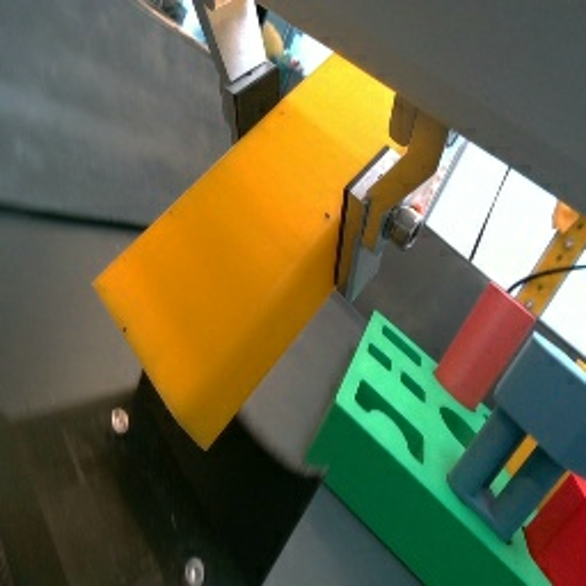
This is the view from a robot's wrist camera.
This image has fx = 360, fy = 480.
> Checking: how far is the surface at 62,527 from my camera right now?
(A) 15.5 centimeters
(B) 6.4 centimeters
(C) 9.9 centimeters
A
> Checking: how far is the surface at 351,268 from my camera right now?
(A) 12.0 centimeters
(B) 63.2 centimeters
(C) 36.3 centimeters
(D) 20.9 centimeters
A
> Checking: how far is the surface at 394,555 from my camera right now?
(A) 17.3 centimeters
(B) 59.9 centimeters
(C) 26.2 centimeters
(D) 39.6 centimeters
C
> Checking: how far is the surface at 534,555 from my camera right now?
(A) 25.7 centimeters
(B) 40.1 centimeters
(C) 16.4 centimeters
A
